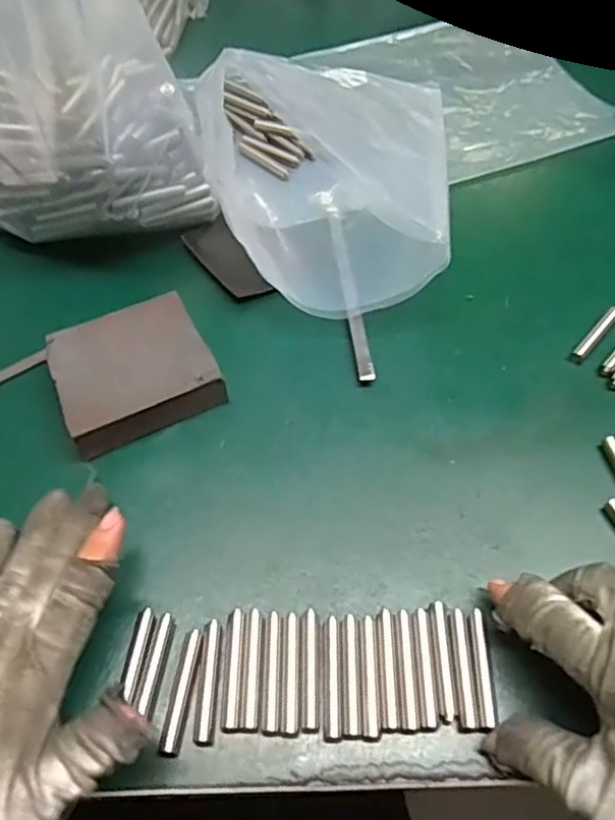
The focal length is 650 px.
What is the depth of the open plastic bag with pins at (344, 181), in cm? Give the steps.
Endpoints: (324, 69), (326, 319)
Real size ~ 14.7 cm
Size in the image = sqrt((326 - 324)**2 + (319 - 69)**2) = 250 px
Depth = focal length * real size / size in the image = 650 * 14.7 / 250 = 38.2 cm
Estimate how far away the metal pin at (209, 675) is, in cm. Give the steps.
Endpoints: (212, 619), (202, 746)
Real size ~ 5.3 cm
Size in the image = sqrt((212 - 202)**2 + (746 - 619)**2) = 127 px
Depth = focal length * real size / size in the image = 650 * 5.3 / 127 = 27.1 cm
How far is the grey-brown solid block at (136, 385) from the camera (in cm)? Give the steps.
Endpoints: (60, 407), (207, 345)
Real size ~ 8.7 cm
Size in the image = sqrt((207 - 60)**2 + (407 - 345)**2) = 160 px
Depth = focal length * real size / size in the image = 650 * 8.7 / 160 = 35.3 cm
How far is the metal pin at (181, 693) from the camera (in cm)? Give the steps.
Endpoints: (196, 629), (166, 756)
Real size ~ 5.5 cm
Size in the image = sqrt((196 - 166)**2 + (756 - 629)**2) = 130 px
Depth = focal length * real size / size in the image = 650 * 5.5 / 130 = 27.5 cm
